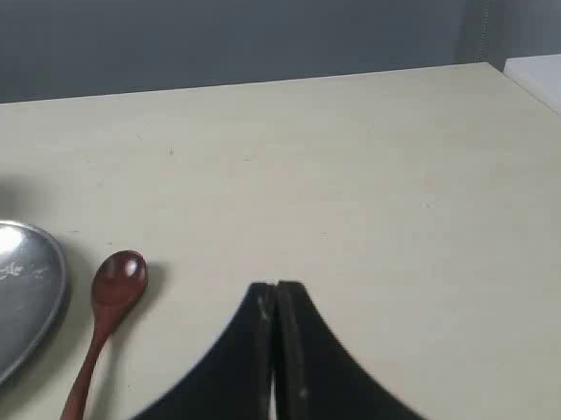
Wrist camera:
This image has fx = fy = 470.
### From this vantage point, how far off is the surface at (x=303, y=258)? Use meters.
0.374

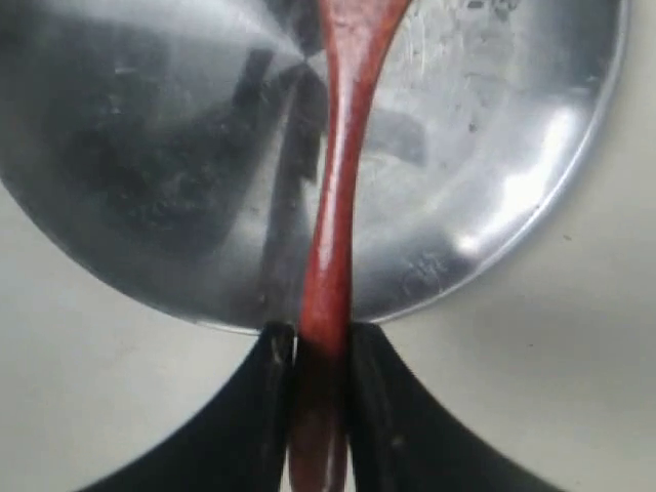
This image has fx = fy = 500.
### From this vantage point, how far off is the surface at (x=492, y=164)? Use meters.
0.184

